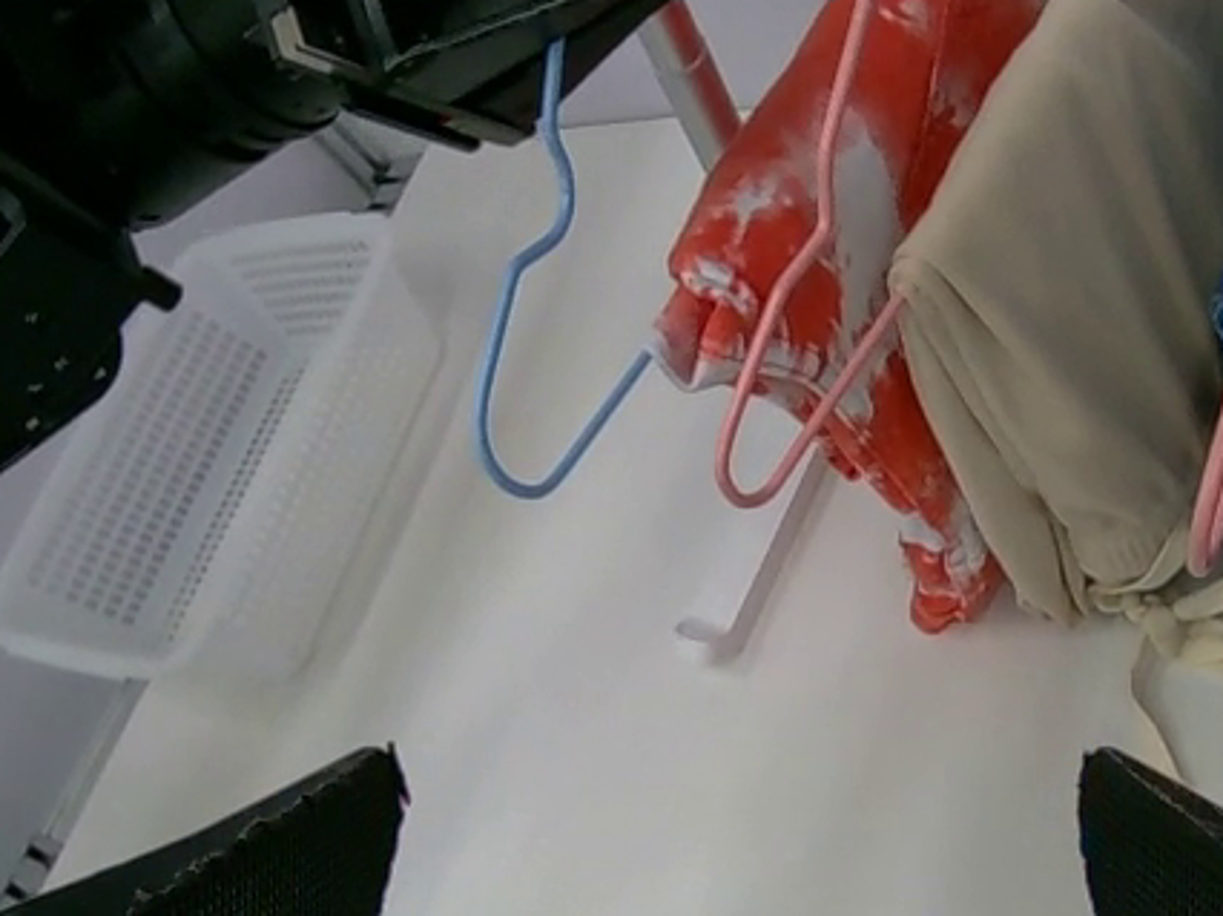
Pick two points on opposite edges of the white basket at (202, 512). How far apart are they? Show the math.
Physical size ≈ 35.0 cm
Edges: (124, 675), (354, 215)
Size in the image = √((354 - 124)² + (675 - 215)²) = 514 px
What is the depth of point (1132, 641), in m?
0.523
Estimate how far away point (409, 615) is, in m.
0.744
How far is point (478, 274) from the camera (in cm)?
87.0
